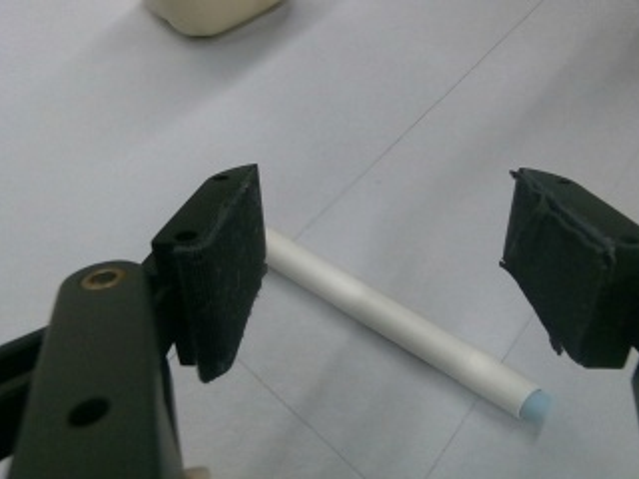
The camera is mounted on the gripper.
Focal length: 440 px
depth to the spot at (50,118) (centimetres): 23.3
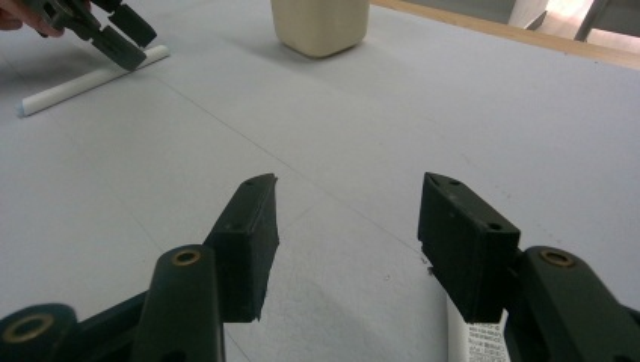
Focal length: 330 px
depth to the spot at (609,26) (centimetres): 127.8
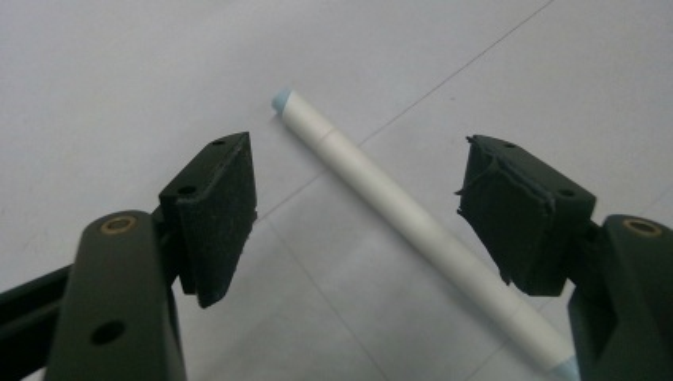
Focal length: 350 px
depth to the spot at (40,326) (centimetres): 6.2
